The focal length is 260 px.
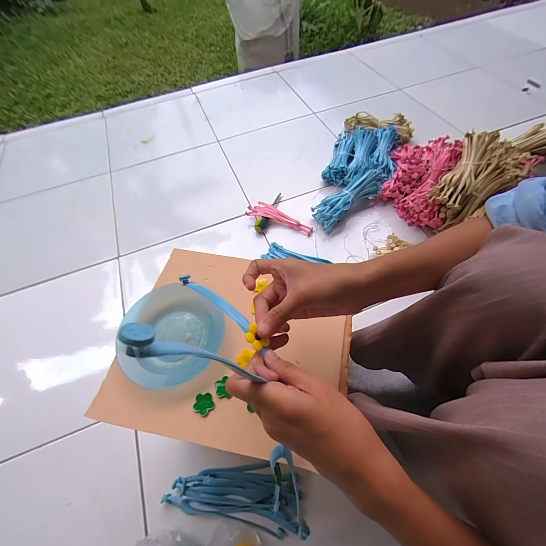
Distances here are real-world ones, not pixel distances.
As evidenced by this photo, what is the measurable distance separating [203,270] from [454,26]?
1857mm

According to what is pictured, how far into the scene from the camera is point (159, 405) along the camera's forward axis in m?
0.300

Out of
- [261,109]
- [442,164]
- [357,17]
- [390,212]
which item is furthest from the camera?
[357,17]

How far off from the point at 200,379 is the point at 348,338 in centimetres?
18.7

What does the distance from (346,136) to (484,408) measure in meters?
0.837

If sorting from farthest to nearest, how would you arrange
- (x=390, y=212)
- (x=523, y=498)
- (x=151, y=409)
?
1. (x=390, y=212)
2. (x=151, y=409)
3. (x=523, y=498)

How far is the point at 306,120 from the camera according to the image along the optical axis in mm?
944

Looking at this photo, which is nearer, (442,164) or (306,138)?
(442,164)

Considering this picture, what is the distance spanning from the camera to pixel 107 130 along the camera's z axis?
3.439ft

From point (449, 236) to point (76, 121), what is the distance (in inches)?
51.95

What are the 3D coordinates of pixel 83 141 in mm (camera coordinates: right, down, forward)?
(-739, -513, 1023)

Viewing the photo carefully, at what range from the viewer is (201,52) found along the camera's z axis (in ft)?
6.152

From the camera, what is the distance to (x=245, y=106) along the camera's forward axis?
1085mm

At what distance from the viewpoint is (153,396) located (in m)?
0.305

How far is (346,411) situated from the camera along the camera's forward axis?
193mm

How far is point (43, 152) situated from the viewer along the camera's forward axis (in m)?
1.021

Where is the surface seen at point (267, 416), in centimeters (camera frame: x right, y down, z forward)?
(-0.4, 10.3, 18.8)

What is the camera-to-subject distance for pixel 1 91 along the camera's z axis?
1.612 m

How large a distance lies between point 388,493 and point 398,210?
68.3cm

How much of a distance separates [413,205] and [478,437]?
2.004 ft

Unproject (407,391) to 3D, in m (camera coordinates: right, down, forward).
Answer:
(0.238, 0.210, 0.463)

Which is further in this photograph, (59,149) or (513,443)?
(59,149)

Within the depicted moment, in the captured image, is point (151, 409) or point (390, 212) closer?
point (151, 409)
